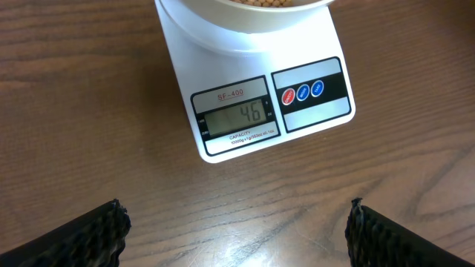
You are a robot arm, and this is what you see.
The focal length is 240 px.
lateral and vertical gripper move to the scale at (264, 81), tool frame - right: 0.023 m / up: 0.021 m
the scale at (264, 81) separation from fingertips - 0.142 m
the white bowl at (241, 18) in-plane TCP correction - right: 0.002 m / up: 0.071 m
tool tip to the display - 0.124 m
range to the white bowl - 0.141 m
